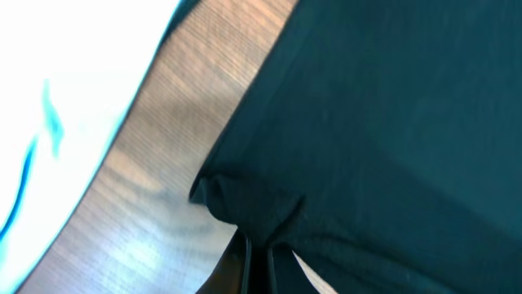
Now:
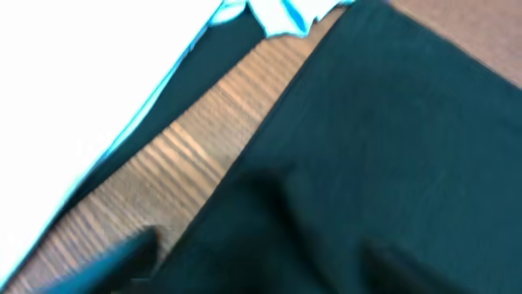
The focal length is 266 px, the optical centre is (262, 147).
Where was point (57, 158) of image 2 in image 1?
out of view
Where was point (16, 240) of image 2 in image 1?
[137, 61]
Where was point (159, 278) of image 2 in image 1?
on the gripper
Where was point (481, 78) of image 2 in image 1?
out of view
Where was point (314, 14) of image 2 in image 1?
out of view
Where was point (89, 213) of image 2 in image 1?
[182, 43]
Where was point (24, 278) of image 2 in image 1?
[147, 92]
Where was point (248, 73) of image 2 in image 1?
out of view
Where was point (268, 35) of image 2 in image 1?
out of view
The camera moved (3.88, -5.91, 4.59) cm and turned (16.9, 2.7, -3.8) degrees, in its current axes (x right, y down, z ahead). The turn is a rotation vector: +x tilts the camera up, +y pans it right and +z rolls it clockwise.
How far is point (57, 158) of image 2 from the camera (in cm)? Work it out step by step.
Match in image 1: out of view, so can't triangulate
Depth by eye ≈ 15.1 cm
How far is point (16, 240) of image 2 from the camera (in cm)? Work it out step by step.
Match in image 1: (137, 61)
Lens distortion: small
Corrected for the turn = (137, 61) rotated by (-16.9, -2.7, 3.8) degrees = (132, 133)
Parallax in x = 132 - 16 = 116 px
Pixels from centre = 132 - 262 = -130 px
Depth = (focal length × move right - pixels from centre × move ahead) / parallax = (266 × 3.88 - (-130) × 4.59) / 116 = (1032.08 - (-596.7)) / 116 = 1628.78 / 116 = 14.0 cm
